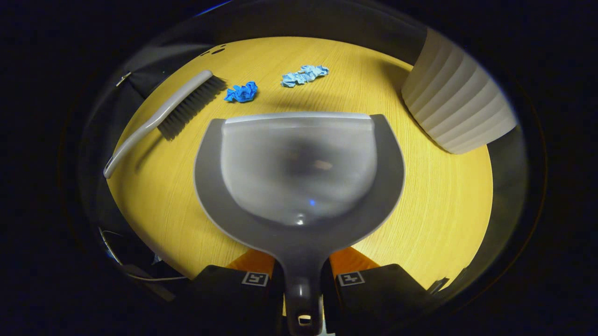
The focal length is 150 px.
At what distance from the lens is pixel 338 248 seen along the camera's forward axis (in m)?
0.101

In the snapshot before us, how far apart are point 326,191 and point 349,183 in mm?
27

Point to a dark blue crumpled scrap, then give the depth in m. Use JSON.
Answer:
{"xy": [241, 92], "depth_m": 0.170}

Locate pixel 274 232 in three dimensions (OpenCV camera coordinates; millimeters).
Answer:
(-24, 65, 130)

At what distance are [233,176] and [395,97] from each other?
28.8cm

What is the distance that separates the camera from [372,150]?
0.519 feet

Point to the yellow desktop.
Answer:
[435, 210]

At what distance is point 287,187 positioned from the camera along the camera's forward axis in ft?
0.505

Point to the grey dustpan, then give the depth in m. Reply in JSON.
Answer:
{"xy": [299, 163], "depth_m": 0.159}

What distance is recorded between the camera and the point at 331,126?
163mm

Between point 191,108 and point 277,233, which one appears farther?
point 191,108

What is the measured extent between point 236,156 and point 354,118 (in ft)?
0.490

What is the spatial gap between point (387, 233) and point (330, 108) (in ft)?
0.614

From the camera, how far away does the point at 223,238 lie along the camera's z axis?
134 mm

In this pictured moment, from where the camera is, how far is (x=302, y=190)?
0.501 feet

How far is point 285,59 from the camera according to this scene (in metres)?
0.222

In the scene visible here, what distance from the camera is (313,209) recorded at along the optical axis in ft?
0.483

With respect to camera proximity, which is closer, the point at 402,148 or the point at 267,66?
the point at 402,148

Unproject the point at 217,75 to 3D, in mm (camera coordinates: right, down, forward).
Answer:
(-177, -235, 218)

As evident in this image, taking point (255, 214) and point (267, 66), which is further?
point (267, 66)

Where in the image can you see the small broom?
(173,112)
